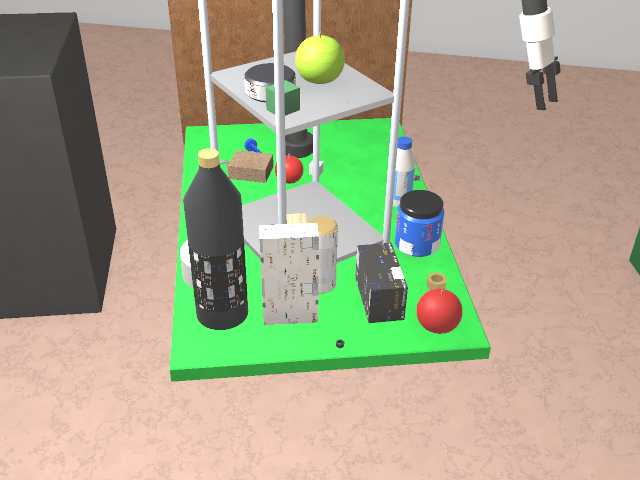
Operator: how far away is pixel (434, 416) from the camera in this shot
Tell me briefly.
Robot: The camera is 7.3 ft from pixel (434, 416).
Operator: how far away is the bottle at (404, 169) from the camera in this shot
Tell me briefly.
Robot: The camera is 4.9 ft from the bottle at (404, 169).
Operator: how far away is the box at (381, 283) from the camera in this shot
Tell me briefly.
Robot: The camera is 4.1 ft from the box at (381, 283).
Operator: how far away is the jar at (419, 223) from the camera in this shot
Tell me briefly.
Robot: The camera is 4.5 ft from the jar at (419, 223).
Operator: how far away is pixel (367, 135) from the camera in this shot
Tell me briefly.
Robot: The camera is 5.9 ft from pixel (367, 135).
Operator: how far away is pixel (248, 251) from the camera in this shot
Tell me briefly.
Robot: The camera is 4.7 ft from pixel (248, 251).
